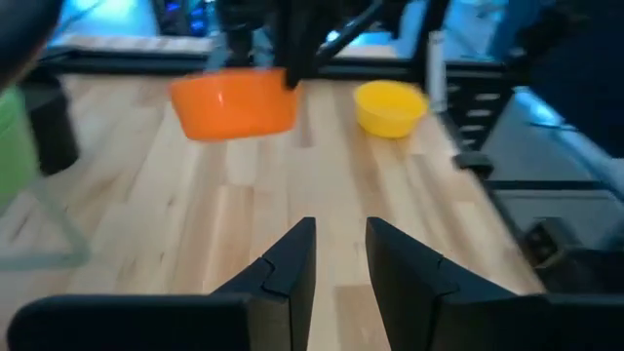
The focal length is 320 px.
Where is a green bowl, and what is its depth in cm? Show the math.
Location: (18, 154)
Edges: (19, 92), (19, 191)
Apparent size = 191 − 92 = 99 px
True size ≈ 6.8 cm
Depth = focal length × true size ÷ apparent size = 320 × 6.8 ÷ 99 = 22.0 cm
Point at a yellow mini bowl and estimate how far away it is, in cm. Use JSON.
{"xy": [391, 101], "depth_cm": 56.4}
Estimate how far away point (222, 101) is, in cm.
23.6
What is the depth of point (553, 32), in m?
0.611
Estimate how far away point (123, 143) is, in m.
0.465
